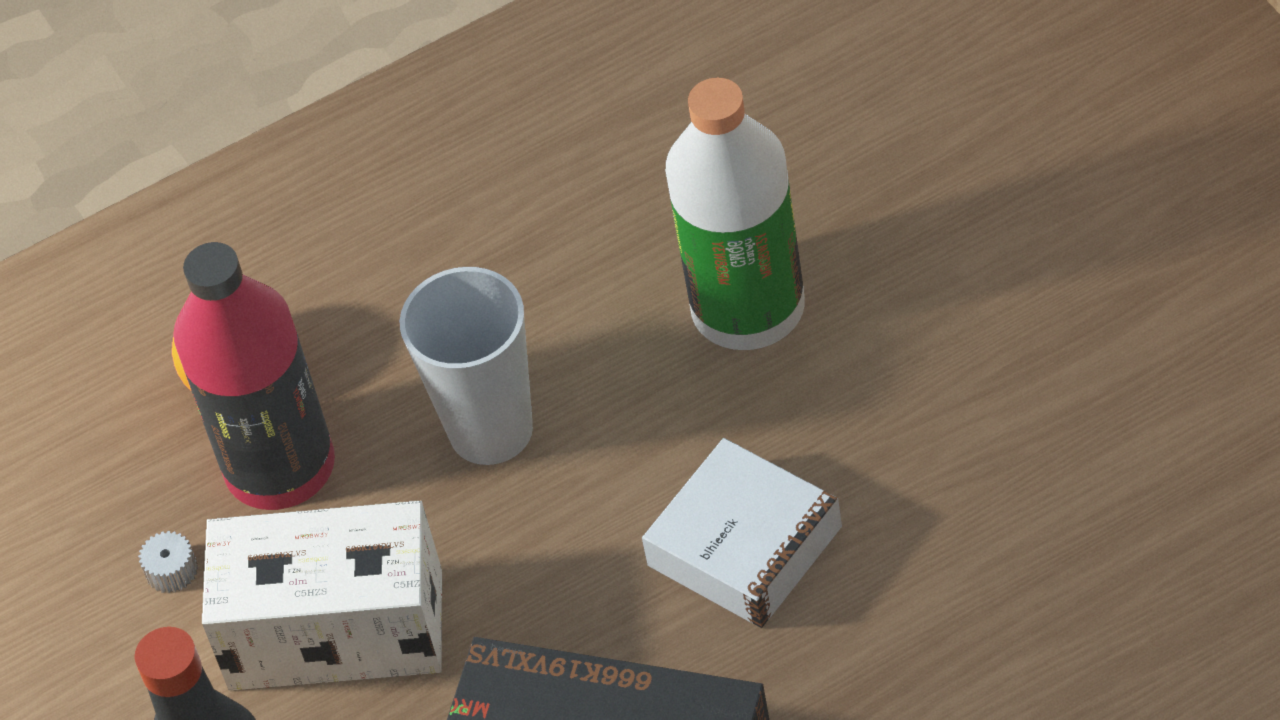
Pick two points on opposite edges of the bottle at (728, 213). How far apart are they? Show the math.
True size ≈ 6.6 cm
Edges: (675, 223), (791, 203)
Size in pixels = √((791 - 675)² + (223 - 203)²) = 118 px
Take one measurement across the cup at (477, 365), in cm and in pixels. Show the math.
True size ≈ 6.2 cm
Edges: (417, 370), (527, 361)
Size in pixels = √((527 - 417)² + (370 - 361)²) = 110 px
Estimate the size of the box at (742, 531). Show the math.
True size ≈ 8.4 cm
Edges: (676, 495), (808, 568)
Size in pixels = √((808 - 676)² + (568 - 495)²) = 151 px
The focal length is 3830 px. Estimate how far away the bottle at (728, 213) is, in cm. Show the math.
Depth = focal length · true size / size in pixels = 3830 · 6.6 / 118 = 214.2 cm
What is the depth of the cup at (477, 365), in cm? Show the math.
Depth = focal length · true size / size in pixels = 3830 · 6.2 / 110 = 215.9 cm
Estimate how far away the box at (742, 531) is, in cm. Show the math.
Depth = focal length · true size / size in pixels = 3830 · 8.4 / 151 = 213.1 cm
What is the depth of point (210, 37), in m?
3.246
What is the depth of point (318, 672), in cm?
211.7
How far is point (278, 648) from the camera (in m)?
2.096
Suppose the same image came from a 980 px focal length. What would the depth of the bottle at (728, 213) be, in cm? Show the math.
Depth = focal length · true size / size in pixels = 980 · 6.6 / 118 = 54.8 cm
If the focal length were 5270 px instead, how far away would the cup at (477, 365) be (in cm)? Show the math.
Depth = focal length · true size / size in pixels = 5270 · 6.2 / 110 = 297.0 cm
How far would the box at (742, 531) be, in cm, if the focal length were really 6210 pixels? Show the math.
Depth = focal length · true size / size in pixels = 6210 · 8.4 / 151 = 345.5 cm
